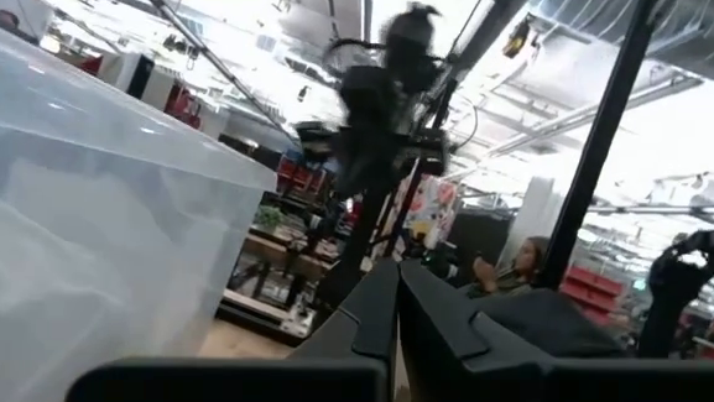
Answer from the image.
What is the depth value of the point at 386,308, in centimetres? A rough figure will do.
It's about 7 cm away.
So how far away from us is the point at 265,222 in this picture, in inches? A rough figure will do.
The point at 265,222 sits about 83 in away.
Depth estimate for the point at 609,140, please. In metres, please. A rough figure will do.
About 0.75 m from the camera.
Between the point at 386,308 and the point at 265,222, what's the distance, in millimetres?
Roughly 2098 mm.
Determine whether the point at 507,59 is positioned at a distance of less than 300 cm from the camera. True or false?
False.
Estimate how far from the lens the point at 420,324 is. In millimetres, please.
Around 78 mm.
